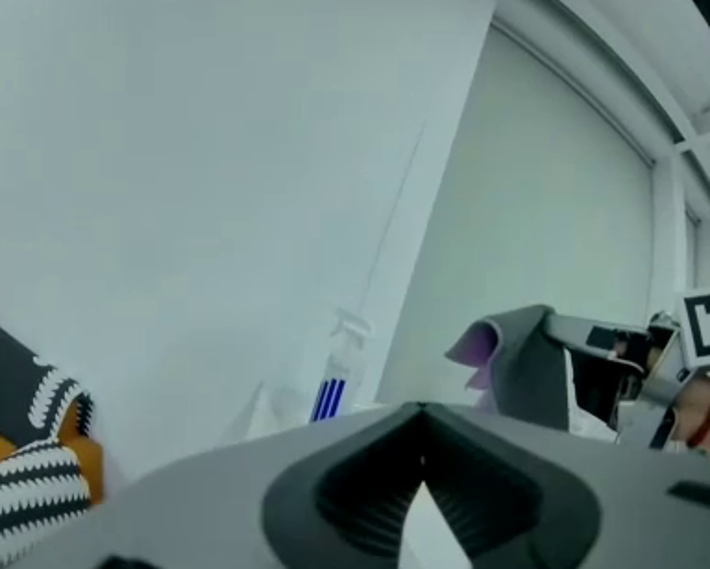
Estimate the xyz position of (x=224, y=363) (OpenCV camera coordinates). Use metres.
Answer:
(-0.280, 0.166, 0.587)

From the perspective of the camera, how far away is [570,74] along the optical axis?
984 millimetres

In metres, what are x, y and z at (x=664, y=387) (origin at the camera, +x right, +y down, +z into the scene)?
(0.222, 0.084, 0.122)

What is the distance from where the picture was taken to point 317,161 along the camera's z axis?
0.634 meters

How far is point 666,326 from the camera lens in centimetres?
13.4

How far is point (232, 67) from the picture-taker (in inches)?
23.90

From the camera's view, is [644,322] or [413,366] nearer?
[413,366]

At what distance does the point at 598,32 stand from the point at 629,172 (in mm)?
862

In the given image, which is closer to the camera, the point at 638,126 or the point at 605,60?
the point at 605,60

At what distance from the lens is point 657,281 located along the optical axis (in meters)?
1.051

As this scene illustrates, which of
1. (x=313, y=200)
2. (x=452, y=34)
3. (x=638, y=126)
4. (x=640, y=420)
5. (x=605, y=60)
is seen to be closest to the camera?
(x=640, y=420)

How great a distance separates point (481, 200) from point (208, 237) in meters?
0.850

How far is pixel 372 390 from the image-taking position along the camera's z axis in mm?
632

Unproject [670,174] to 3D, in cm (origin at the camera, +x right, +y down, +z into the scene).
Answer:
(202.8, -72.6, 101.5)

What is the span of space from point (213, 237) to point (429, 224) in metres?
0.616

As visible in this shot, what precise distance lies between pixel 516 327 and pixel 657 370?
0.130 m

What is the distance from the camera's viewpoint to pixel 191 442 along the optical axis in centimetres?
56.4

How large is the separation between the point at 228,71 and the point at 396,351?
908 millimetres

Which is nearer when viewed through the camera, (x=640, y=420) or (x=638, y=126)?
(x=640, y=420)

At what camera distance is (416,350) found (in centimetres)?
84.3

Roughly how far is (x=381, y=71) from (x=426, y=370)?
913 mm

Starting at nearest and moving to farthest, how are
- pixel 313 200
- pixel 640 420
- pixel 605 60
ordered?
pixel 640 420 < pixel 313 200 < pixel 605 60

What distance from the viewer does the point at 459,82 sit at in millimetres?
708
